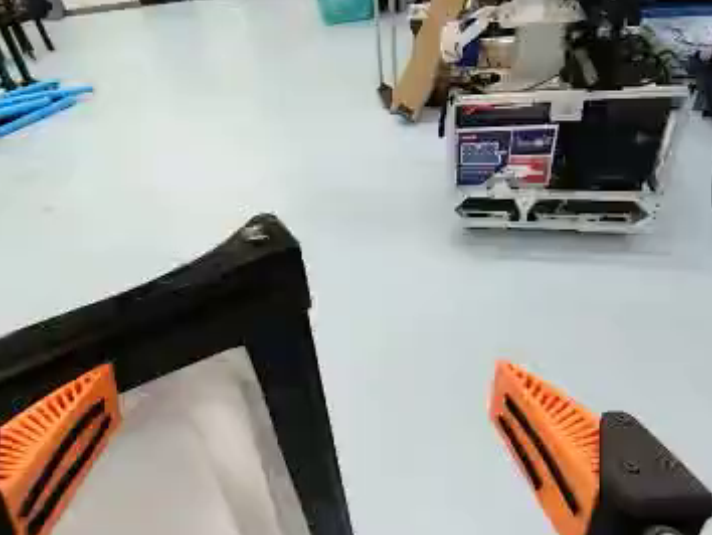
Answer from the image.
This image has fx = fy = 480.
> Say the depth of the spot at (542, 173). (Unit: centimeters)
139.4 centimeters from the camera.
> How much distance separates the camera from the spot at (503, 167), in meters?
That's 1.396 meters.
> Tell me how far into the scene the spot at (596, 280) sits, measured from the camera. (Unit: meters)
The camera is 1.346 meters from the spot at (596, 280).
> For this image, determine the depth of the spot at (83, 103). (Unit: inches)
About 125.9 inches.
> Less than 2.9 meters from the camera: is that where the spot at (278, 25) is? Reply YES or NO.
NO.
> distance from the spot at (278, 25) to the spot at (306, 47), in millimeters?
My estimate is 1018 millimeters.
